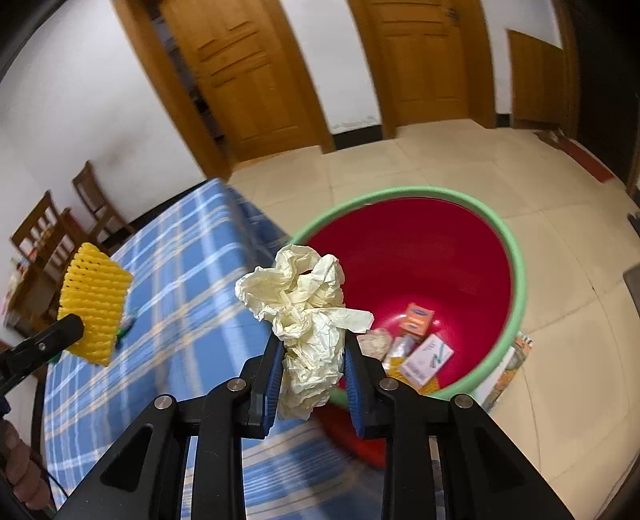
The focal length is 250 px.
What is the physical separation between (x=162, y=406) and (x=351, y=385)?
66mm

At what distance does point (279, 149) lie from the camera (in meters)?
1.784

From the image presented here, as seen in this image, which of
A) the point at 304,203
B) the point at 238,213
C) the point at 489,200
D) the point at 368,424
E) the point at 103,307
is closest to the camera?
the point at 368,424

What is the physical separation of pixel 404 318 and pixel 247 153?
1.978m

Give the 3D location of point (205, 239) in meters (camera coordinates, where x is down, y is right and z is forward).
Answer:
(-0.042, -0.135, 0.282)

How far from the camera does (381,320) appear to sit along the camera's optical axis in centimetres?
41.2

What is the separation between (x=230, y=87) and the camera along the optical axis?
139.5 cm

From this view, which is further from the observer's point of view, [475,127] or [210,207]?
[475,127]

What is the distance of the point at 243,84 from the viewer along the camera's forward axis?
1.373 m

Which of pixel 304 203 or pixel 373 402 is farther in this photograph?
pixel 304 203

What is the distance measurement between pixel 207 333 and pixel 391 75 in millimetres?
1909

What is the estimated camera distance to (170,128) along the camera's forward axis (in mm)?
1299

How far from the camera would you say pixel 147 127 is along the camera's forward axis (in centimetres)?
124.4

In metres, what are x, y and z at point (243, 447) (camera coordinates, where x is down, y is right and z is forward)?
(0.108, -0.044, 0.122)

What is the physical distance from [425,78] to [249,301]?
2032 millimetres

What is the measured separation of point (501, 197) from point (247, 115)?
1.800 m

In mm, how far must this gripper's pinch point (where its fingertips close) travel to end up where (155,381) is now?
162

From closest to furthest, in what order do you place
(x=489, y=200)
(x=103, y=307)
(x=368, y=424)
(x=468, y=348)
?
(x=368, y=424)
(x=103, y=307)
(x=468, y=348)
(x=489, y=200)

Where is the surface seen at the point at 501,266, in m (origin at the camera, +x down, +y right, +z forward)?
(-0.007, 0.173, 0.181)

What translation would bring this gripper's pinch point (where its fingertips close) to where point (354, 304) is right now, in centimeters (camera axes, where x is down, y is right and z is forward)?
(1.2, 6.2, 25.9)

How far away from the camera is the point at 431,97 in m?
1.367

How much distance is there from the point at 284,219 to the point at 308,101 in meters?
0.825

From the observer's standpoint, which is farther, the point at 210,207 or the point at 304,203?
the point at 304,203

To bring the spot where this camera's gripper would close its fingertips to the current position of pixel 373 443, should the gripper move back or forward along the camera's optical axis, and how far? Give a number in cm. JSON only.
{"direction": "forward", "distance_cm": 3.4}

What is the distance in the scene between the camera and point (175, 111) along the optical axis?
1.199m

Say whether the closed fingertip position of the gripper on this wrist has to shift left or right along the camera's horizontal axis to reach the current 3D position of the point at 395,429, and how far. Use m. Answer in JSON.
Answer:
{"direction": "right", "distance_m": 0.021}

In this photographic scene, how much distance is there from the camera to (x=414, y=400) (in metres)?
0.067
